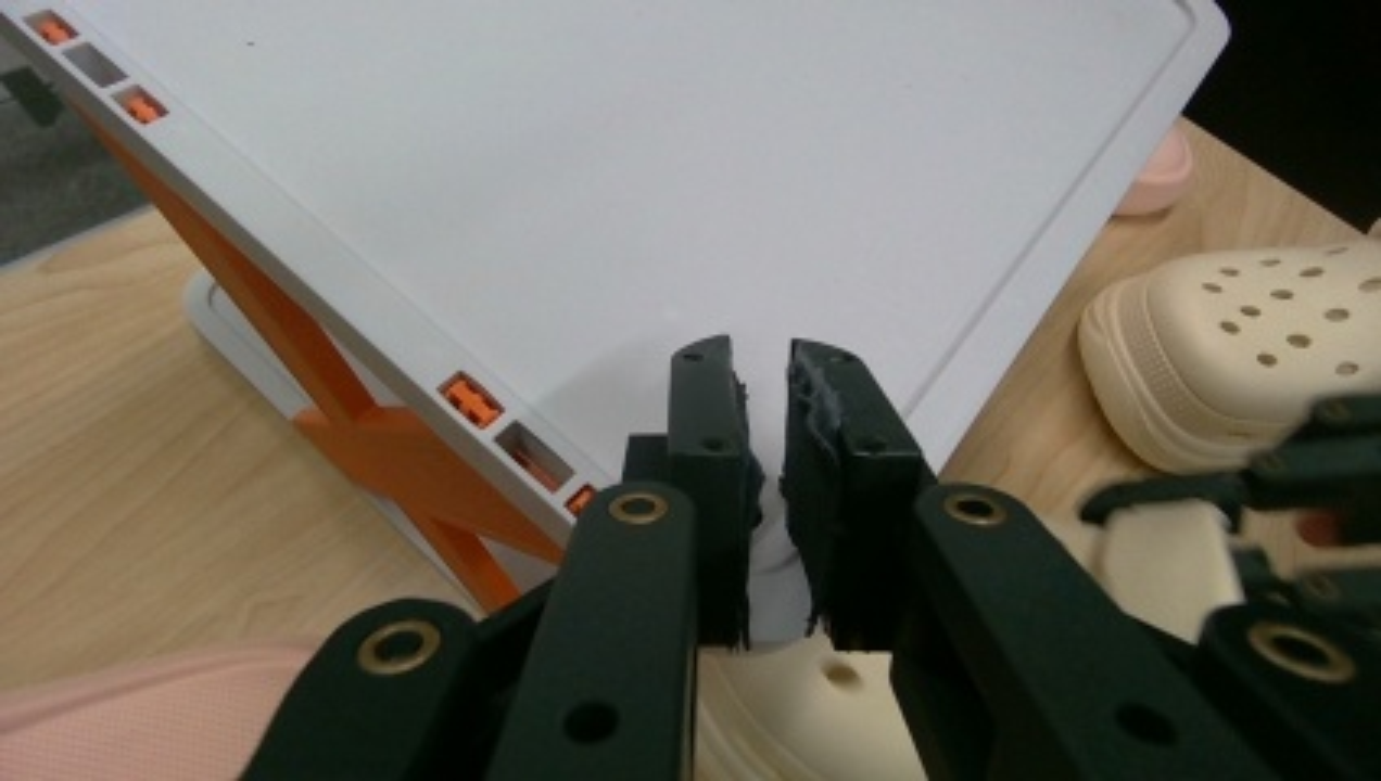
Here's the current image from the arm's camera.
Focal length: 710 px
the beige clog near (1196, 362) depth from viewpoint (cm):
29.3
